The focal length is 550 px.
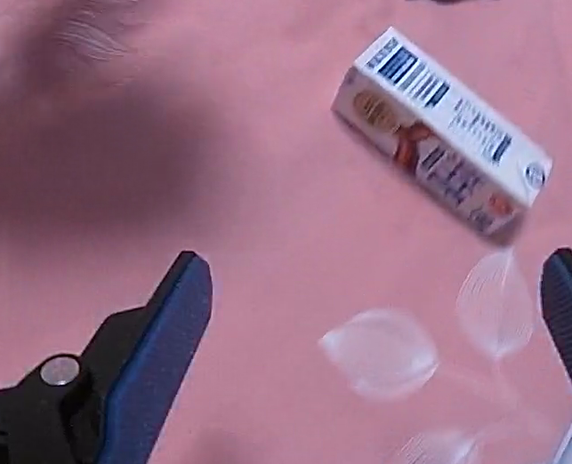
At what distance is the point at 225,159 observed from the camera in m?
0.28

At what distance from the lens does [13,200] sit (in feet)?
0.82

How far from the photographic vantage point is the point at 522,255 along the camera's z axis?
29.7cm

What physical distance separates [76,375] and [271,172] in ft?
0.70

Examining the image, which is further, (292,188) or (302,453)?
(292,188)

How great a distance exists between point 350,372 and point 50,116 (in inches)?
7.88

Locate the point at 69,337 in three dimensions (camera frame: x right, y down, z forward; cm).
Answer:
(-10.2, 5.2, 24.0)

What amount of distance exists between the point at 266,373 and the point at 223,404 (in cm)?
2.5

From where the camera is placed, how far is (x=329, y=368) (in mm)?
259

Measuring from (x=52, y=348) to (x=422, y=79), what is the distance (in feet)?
0.75

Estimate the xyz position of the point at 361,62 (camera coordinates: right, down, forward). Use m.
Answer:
(0.038, -0.086, 0.267)

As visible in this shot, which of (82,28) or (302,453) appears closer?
(302,453)

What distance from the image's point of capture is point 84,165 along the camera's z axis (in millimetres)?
265

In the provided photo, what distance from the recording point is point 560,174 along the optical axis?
32.1 centimetres

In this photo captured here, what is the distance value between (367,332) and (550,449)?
12.5 cm

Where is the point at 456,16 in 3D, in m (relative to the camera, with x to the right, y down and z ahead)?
(0.117, -0.148, 0.343)

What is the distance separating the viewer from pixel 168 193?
10.69 inches

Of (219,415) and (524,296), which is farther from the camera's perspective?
(524,296)

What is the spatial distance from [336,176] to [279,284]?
0.07 m

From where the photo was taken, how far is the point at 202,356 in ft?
0.82

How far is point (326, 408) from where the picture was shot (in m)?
0.25
